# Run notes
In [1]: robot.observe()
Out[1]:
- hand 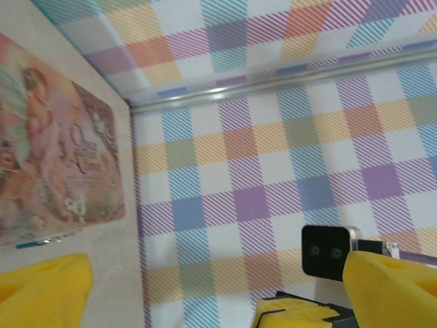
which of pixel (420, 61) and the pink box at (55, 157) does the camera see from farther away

pixel (420, 61)

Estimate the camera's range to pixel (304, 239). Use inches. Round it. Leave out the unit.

9

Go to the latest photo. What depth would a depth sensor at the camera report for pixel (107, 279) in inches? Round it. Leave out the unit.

19

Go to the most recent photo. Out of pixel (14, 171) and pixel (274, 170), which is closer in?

pixel (14, 171)

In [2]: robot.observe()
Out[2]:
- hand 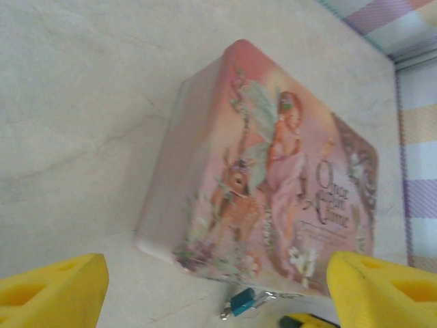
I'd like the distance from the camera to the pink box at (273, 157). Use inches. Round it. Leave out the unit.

8

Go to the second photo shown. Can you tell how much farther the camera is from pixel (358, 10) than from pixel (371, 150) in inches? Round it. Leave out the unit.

7

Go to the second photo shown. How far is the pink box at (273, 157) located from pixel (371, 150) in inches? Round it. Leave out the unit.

7

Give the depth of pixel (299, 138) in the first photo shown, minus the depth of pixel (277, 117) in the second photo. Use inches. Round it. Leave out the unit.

21

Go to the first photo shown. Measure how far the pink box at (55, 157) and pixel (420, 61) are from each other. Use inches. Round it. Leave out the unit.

37

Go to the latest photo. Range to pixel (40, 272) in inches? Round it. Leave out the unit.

3

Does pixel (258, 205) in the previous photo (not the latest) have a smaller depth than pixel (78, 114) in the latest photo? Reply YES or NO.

NO

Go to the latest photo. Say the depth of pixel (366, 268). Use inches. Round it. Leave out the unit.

3

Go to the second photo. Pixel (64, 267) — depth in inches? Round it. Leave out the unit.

3

